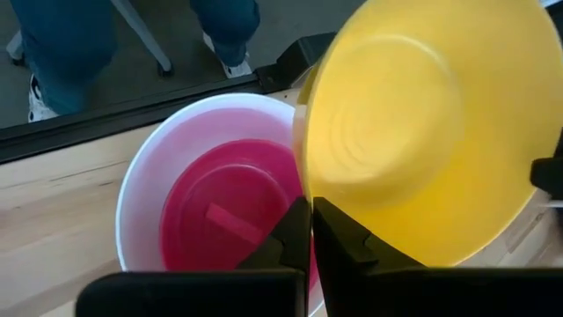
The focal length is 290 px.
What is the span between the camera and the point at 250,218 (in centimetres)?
23.0

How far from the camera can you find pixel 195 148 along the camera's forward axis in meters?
0.189

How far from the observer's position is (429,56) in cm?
13.9

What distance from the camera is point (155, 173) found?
17.1cm

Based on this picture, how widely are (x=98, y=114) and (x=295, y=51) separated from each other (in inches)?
6.10

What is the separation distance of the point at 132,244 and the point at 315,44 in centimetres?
19.5

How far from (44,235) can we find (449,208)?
24.3 cm

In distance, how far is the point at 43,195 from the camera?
183 mm

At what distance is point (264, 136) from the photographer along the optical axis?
0.687 feet

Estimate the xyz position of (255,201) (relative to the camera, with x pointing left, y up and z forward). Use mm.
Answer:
(25, -33, 234)

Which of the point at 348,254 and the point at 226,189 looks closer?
the point at 348,254

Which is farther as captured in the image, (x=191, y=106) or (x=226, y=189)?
(x=226, y=189)

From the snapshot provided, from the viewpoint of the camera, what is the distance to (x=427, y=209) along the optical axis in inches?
6.16

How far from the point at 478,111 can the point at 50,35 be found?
1.822 ft

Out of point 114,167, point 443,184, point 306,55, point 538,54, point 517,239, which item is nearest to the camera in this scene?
point 538,54

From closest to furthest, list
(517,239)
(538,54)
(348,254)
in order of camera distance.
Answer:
(348,254) → (538,54) → (517,239)

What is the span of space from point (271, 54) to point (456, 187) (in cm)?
116.4

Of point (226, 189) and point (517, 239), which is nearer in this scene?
point (226, 189)

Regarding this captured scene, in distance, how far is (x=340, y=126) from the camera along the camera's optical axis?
13.9 cm

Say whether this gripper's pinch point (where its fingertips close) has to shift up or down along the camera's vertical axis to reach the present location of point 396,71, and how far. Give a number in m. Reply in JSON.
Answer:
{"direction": "up", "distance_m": 0.061}

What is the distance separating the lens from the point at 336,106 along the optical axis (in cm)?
13.4

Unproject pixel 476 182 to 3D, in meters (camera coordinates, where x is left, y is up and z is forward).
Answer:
(-0.100, -0.012, 0.150)

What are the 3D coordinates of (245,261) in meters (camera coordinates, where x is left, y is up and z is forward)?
(0.009, -0.022, 0.062)

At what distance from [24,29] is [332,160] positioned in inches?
20.93

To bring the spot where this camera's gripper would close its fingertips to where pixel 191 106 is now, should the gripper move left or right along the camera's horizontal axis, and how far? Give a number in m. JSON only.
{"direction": "left", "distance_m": 0.068}

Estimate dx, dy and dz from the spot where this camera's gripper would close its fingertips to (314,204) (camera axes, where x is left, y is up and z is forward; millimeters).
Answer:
(1, 3, -11)

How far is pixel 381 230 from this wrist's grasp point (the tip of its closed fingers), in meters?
0.060
